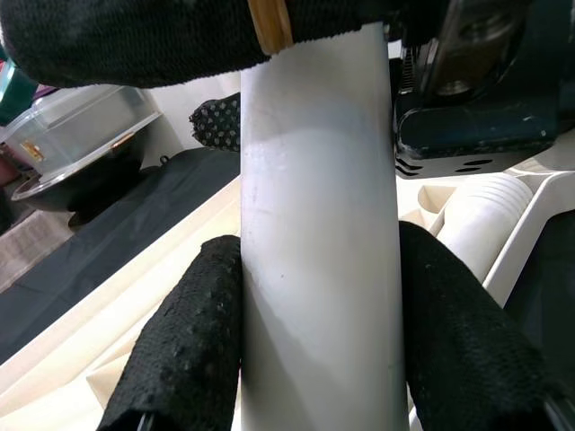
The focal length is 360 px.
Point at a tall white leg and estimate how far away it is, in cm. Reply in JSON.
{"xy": [322, 367], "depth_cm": 6.9}
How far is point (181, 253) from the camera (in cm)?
40.7
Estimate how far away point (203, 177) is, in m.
0.63
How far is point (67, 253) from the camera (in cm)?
59.5
